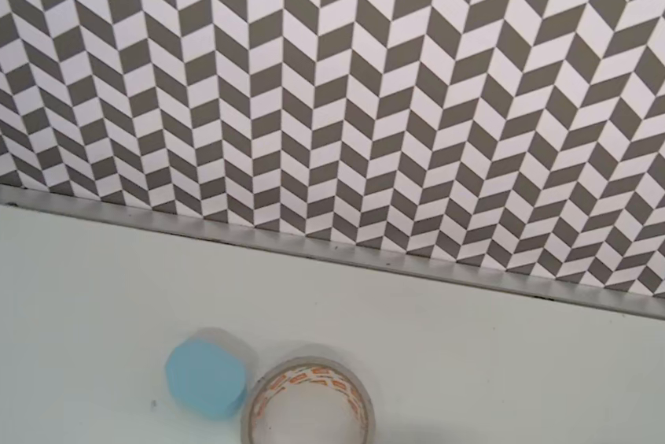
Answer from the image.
the small blue block maximum length = 6cm.
depth to the tape roll = 39cm.
